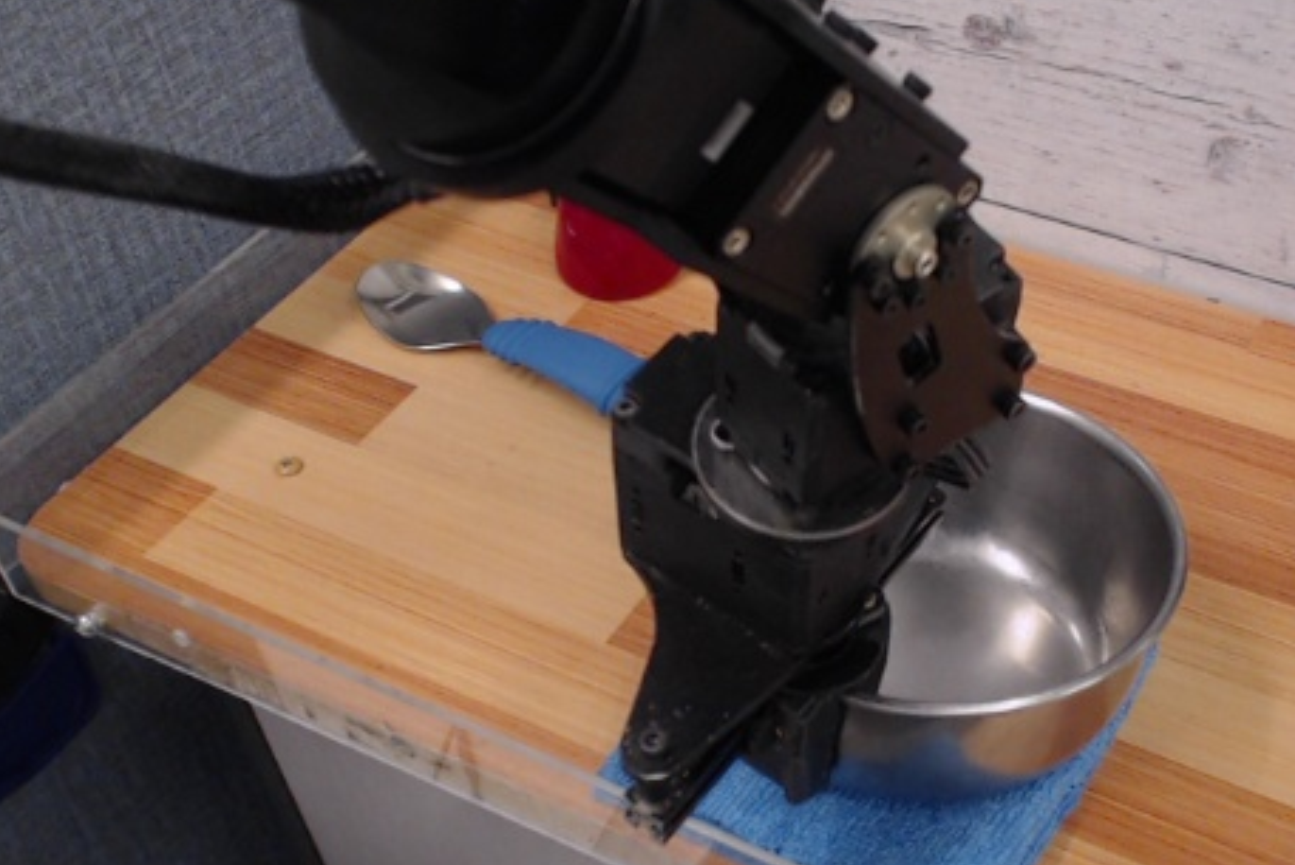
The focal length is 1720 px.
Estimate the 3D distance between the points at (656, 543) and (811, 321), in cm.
7.7
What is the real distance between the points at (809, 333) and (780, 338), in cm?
0.5
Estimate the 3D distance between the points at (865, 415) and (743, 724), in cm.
9.7
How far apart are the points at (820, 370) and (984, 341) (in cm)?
2.8
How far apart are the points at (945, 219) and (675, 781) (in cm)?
13.7
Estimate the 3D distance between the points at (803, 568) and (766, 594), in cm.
1.6
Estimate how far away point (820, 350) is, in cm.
27.8
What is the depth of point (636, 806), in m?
0.34
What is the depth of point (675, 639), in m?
0.34
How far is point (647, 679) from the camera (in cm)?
33.0
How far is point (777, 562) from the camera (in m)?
0.32
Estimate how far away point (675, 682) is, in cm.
33.0
